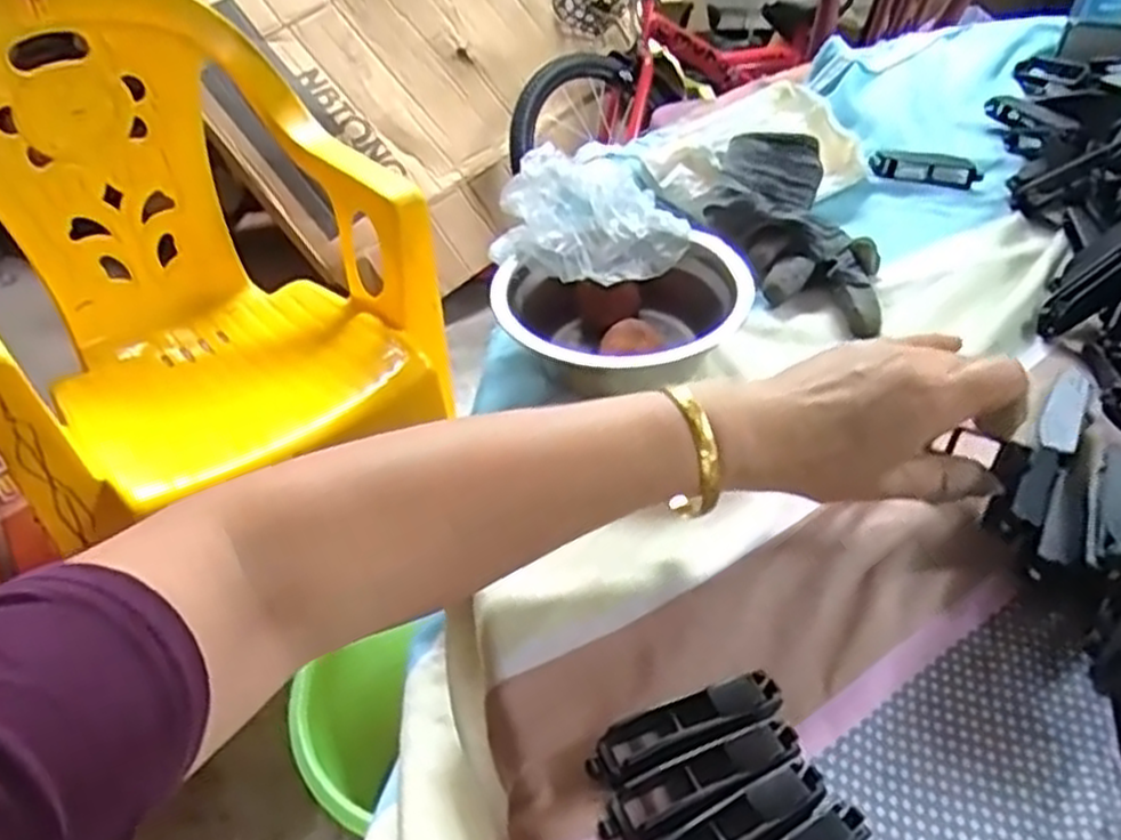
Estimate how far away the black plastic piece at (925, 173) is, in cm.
63.2
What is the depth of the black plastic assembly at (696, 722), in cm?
31.6
